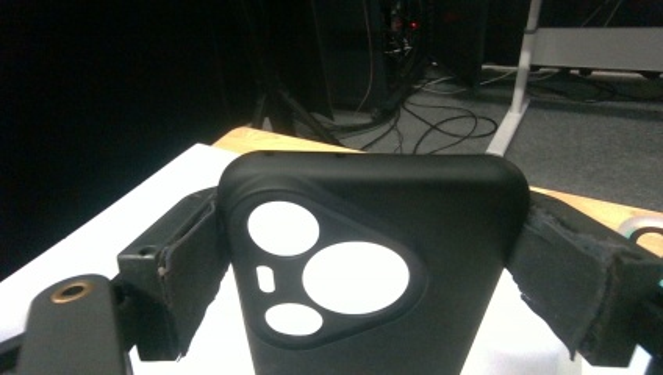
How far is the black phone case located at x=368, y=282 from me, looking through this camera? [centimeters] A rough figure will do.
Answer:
9 centimeters
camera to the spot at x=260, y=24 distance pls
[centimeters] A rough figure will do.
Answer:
138 centimeters
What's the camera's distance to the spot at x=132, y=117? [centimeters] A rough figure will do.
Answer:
109 centimeters
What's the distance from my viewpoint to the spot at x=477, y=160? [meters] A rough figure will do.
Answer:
0.08 meters
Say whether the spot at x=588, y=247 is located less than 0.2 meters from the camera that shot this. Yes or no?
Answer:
Yes
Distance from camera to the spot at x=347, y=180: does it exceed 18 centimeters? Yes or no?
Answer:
No
